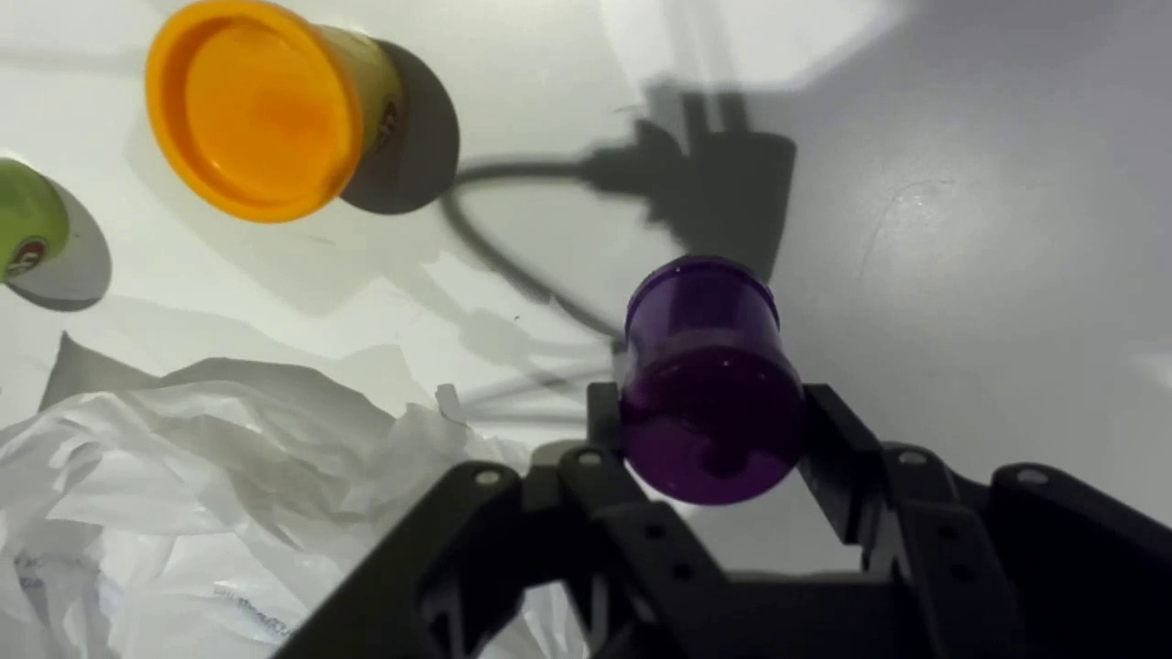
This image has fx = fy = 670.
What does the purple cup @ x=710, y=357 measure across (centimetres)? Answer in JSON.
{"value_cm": 3.9}
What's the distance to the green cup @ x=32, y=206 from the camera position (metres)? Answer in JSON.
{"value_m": 0.225}
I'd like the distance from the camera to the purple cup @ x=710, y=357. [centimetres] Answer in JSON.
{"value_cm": 14.4}
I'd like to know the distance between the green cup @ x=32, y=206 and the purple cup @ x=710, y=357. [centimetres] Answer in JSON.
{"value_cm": 23.2}
